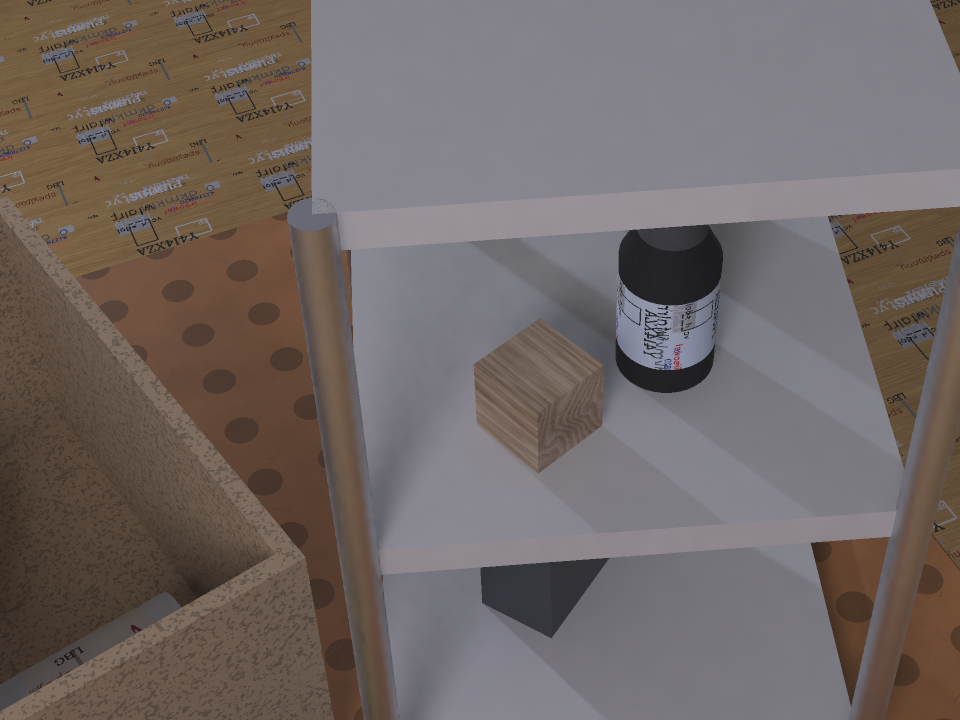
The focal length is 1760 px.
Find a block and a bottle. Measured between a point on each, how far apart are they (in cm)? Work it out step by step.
Block: pixel (539, 394), depth ≈ 73.0 cm
Bottle: pixel (667, 306), depth ≈ 74.1 cm
Offset in the image plane ≈ 6.6 cm
Depth offset = 74.1 - 73.0 = 1.1 cm
Distance = sqrt(offset in the image plane^2 + depth offset^2) = sqrt(6.6^2 + 1.1^2) = 6.7 cm
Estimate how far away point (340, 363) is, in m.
0.633
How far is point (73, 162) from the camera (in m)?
2.387
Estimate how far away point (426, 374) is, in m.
0.793
